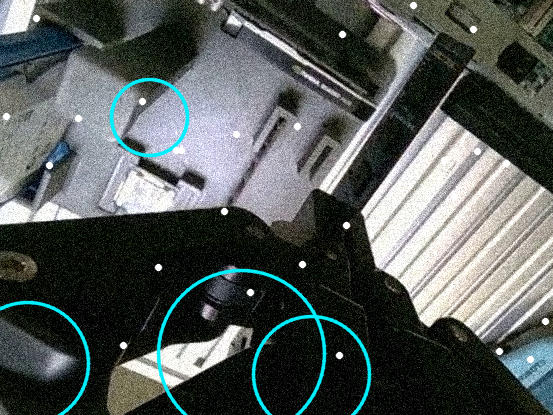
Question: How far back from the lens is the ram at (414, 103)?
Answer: roughly 5.2 in

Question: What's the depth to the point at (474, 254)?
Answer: roughly 15.1 in

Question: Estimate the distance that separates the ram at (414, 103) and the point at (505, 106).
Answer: roughly 2.8 in

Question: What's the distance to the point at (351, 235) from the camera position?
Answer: roughly 5.4 in

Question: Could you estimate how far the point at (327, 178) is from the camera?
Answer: roughly 14.3 in

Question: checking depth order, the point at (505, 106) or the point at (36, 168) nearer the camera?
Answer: the point at (505, 106)

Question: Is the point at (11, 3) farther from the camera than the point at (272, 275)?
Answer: yes

